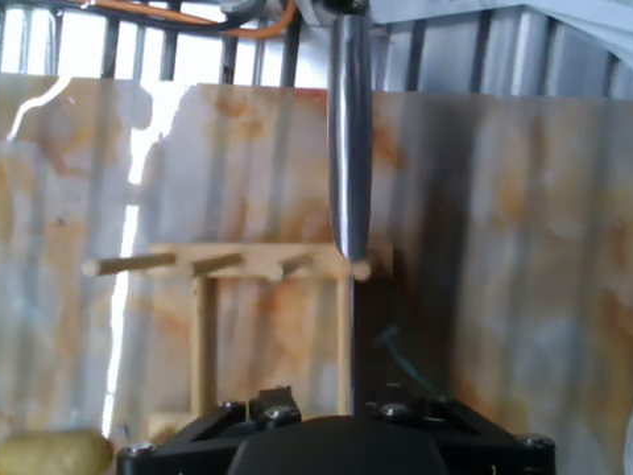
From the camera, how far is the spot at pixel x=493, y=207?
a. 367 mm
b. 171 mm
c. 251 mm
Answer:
a
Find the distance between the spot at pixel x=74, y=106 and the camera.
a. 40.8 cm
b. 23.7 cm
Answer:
a
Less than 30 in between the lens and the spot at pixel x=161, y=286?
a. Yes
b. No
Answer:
a
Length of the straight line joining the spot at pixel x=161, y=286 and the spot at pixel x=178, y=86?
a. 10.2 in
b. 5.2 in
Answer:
b
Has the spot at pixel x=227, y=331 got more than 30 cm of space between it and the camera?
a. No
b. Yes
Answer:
b
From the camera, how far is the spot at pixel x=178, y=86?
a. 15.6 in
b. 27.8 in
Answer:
a
